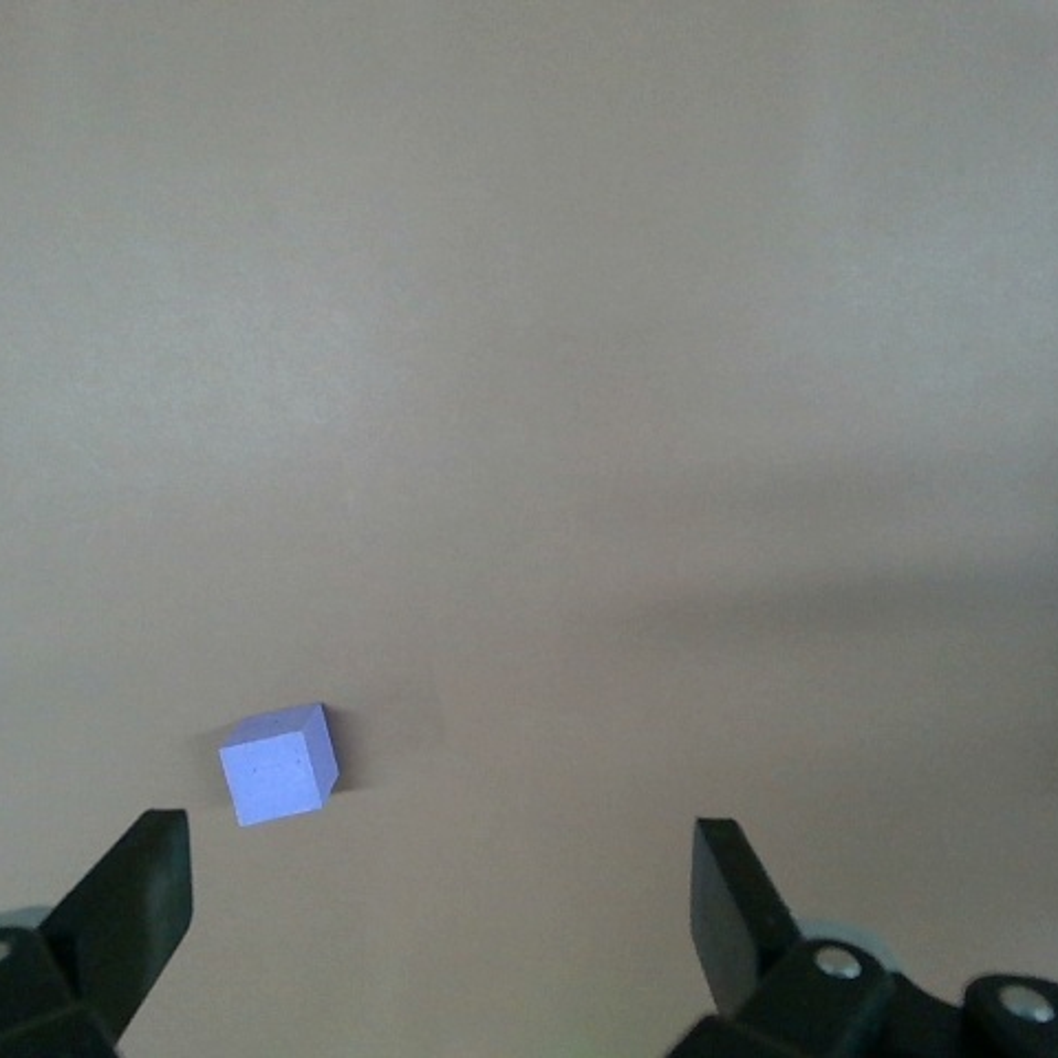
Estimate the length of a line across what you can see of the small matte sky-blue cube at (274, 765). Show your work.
True size ≈ 7.6 cm
Endpoints: (225, 777), (332, 751)
Size in pixels = sqrt((332 - 225)^2 + (777 - 751)^2) = 110 px
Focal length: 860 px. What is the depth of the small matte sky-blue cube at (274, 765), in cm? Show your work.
Depth = focal length * true size / size in pixels = 860 * 7.6 / 110 = 59.4 cm
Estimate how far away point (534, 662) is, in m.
0.638
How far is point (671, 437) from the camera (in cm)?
61.2
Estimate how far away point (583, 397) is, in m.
0.609
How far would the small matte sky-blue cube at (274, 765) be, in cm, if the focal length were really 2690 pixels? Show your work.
Depth = focal length * true size / size in pixels = 2690 * 7.6 / 110 = 185.9 cm
